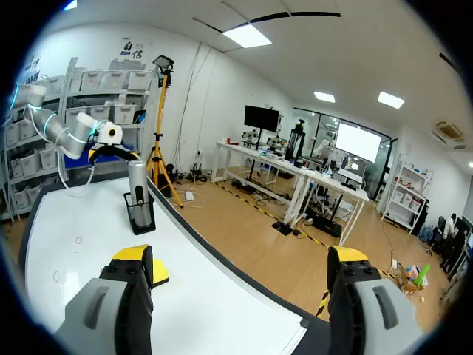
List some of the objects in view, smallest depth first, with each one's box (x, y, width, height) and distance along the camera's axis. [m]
white storage bin: [128, 70, 24, 20]; 1.219 m
white storage bin: [113, 105, 23, 19]; 1.288 m
large white screen: [336, 123, 45, 40]; 1.458 m
yellow tripod: [147, 73, 36, 135]; 1.671 m
black monitor: [244, 105, 35, 27]; 2.431 m

